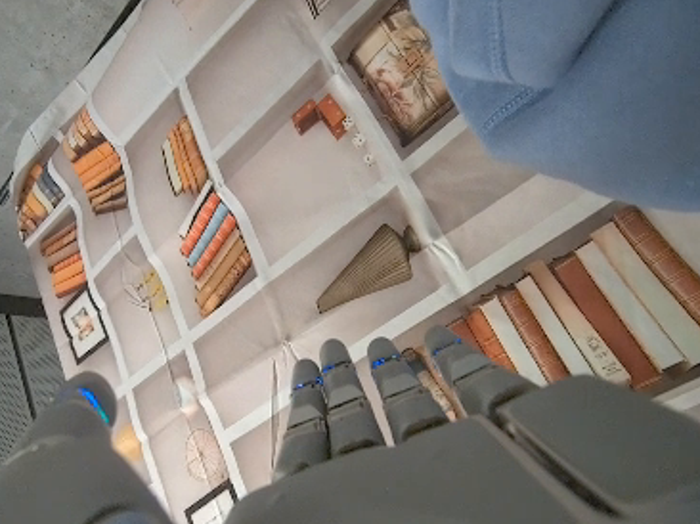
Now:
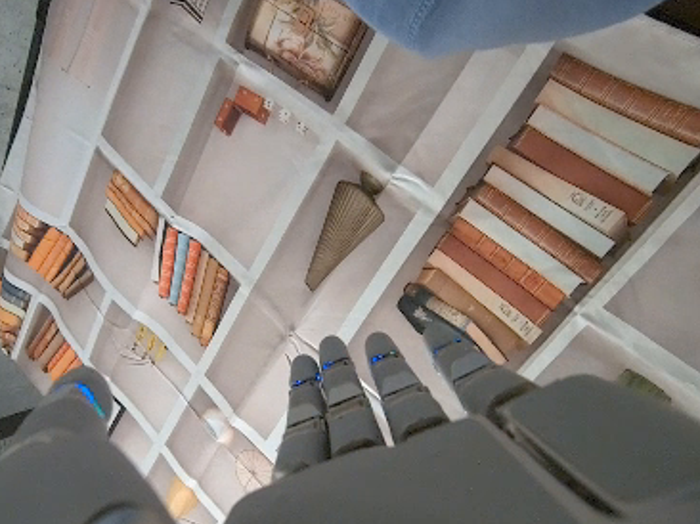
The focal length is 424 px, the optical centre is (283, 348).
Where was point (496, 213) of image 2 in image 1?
[514, 321]
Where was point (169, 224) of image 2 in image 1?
[214, 190]
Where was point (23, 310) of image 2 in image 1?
[52, 206]
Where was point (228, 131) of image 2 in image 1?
[301, 130]
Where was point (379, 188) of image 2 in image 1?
[417, 248]
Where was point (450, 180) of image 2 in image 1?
[484, 271]
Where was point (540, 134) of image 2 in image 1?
[582, 268]
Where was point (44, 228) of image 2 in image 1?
[100, 139]
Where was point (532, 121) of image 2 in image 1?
[580, 252]
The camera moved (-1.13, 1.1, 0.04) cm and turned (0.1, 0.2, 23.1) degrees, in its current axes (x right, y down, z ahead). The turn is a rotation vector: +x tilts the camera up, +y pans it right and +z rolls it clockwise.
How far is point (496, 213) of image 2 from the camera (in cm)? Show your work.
Same point in image 1: (514, 321)
Lens distortion: small, but non-square pixels can throw off triangulation
Depth by eye ≈ 41.3 cm
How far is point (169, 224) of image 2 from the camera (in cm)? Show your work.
Same point in image 1: (214, 190)
Lens distortion: small, but non-square pixels can throw off triangulation
Depth by eye ≈ 60.9 cm
